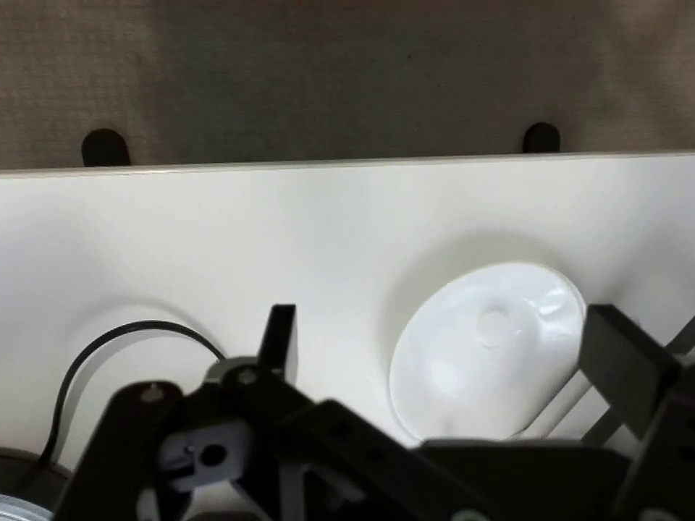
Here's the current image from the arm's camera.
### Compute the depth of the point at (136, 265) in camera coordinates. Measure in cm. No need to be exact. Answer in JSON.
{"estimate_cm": 35}

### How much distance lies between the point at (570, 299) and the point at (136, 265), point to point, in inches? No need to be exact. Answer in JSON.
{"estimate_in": 13}

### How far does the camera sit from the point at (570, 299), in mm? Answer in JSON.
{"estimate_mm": 419}

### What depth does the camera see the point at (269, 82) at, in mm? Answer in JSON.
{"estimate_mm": 1084}

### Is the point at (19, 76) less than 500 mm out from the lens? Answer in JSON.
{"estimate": false}

